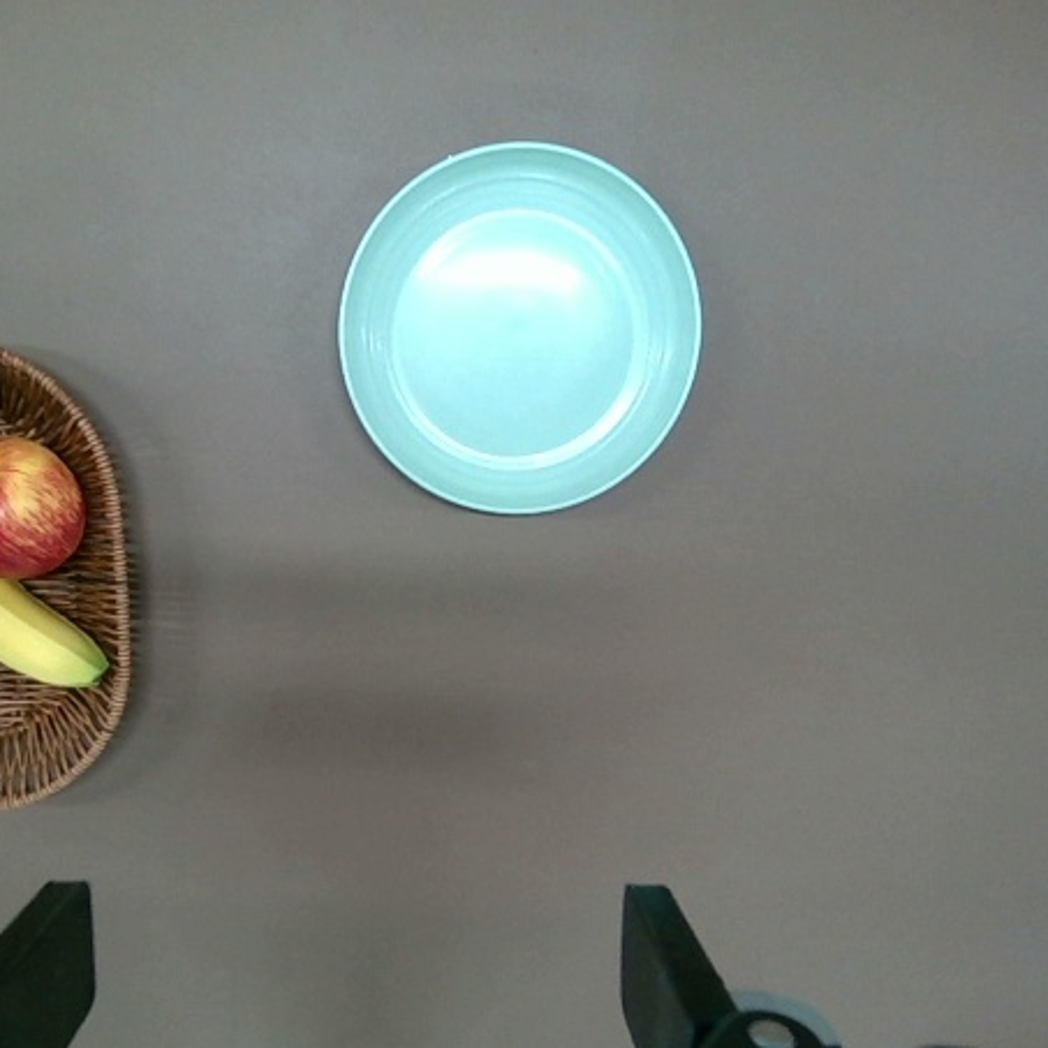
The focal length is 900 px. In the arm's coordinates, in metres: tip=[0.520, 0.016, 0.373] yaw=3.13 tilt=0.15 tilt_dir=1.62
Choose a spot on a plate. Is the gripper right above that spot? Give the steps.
Plate: at (519, 322)
Going straight down, the gripper lands at: (393, 523)
Offset right in the picture ~ 0.074 m
Offset up in the picture ~ 0.114 m
Picture right, in the arm's axes = (cos(yaw), sin(yaw)) = (cos(3.13), sin(3.13)) = (-1.000, 0.012)
Picture up, in the arm's axes = (-sin(yaw), cos(yaw)) = (-0.012, -1.000)
Move = offset right * picture right + offset up * picture up = 0.074 * (-1.000, 0.012) + 0.114 * (-0.012, -1.000) = (-0.075, -0.113) m
Goal = tip + move = (0.520, 0.016) + (-0.075, -0.113) = (0.445, -0.097) m
Distance to move = sqrt((-0.075)**2 + (-0.113)**2) = 0.136 m
Lined up (within 0.02 m)? 0.136 >= 0.02, so no
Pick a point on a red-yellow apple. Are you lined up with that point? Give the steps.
Red-yellow apple: at (5, 507)
Going straight down, the gripper lands at: (393, 523)
Offset right in the picture ~ -0.196 m
Offset up in the picture ~ 0.025 m
Picture right, in the arm's axes = (cos(yaw), sin(yaw)) = (cos(3.13), sin(3.13)) = (-1.000, 0.012)
Picture up, in the arm's axes = (-sin(yaw), cos(yaw)) = (-0.012, -1.000)
Move = offset right * picture right + offset up * picture up = -0.196 * (-1.000, 0.012) + 0.025 * (-0.012, -1.000) = (0.196, -0.027) m
Goal = tip + move = (0.520, 0.016) + (0.196, -0.027) = (0.716, -0.011) m
Distance to move = sqrt(0.196**2 + (-0.027)**2) = 0.198 m
Lined up (within 0.02 m)? 0.198 >= 0.02, so no
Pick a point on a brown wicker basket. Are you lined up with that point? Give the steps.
Brown wicker basket: at (26, 739)
Going straight down, the gripper lands at: (393, 523)
Offset right in the picture ~ -0.226 m
Offset up in the picture ~ -0.126 m
Picture right, in the arm's axes = (cos(yaw), sin(yaw)) = (cos(3.13), sin(3.13)) = (-1.000, 0.012)
Picture up, in the arm's axes = (-sin(yaw), cos(yaw)) = (-0.012, -1.000)
Move = offset right * picture right + offset up * picture up = -0.226 * (-1.000, 0.012) + (-0.126) * (-0.012, -1.000) = (0.228, 0.123) m
Goal = tip + move = (0.520, 0.016) + (0.228, 0.123) = (0.748, 0.139) m
Distance to move = sqrt(0.228**2 + 0.123**2) = 0.259 m
Lined up (within 0.02 m)? 0.259 >= 0.02, so no
